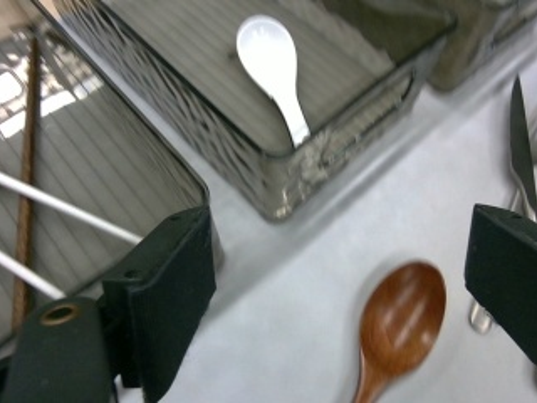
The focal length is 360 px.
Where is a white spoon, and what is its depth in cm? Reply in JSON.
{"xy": [264, 42], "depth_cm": 26.4}
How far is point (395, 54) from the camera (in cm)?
27.1
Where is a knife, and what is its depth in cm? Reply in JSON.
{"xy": [521, 151], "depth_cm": 26.2}
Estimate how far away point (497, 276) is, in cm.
8.9
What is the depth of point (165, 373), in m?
0.072
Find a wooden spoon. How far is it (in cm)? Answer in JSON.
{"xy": [405, 309], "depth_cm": 19.4}
